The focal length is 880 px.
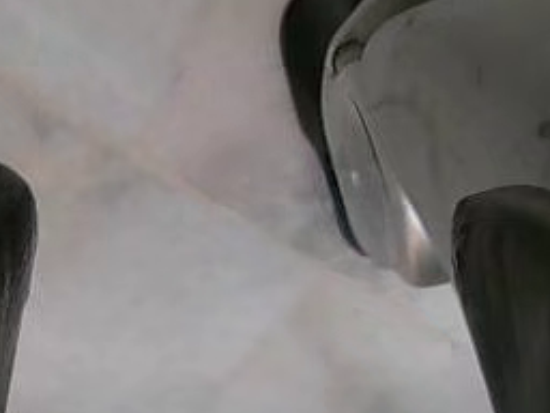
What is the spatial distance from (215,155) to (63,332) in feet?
0.603

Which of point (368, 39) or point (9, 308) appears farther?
point (368, 39)

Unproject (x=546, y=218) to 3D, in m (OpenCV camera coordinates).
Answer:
(0.027, 0.001, 0.090)

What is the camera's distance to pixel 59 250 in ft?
2.115

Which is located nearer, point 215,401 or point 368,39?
point 368,39

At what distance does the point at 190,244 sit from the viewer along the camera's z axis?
64.6 centimetres

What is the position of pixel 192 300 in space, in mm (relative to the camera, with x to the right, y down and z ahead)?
(-64, 70, 659)

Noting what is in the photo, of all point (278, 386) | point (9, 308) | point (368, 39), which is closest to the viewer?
point (9, 308)

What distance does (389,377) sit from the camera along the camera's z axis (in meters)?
0.682

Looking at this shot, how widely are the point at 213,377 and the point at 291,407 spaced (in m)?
0.065

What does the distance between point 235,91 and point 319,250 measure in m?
0.133

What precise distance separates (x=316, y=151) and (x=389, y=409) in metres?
0.213

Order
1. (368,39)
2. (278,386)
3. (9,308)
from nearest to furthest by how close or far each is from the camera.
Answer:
(9,308), (368,39), (278,386)

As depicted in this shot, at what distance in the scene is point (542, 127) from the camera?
15.2cm

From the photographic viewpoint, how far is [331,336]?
2.200ft

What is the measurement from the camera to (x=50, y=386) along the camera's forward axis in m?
0.677

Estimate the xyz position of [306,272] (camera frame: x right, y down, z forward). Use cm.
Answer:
(2.2, 4.8, 65.5)

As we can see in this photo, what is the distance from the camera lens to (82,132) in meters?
0.619

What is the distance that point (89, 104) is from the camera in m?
0.613

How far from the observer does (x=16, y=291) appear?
9.6cm

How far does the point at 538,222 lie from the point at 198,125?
21.24 inches

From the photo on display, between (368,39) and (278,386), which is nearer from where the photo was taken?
(368,39)

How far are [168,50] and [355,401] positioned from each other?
304mm
